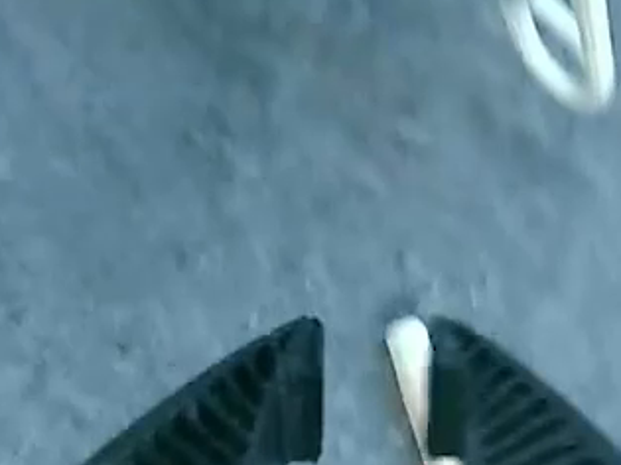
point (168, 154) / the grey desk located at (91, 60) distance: 34 mm.
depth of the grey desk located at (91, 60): 250 mm.
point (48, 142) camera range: 249 mm.
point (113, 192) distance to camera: 247 mm.
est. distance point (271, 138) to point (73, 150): 53 mm.
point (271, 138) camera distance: 246 mm.
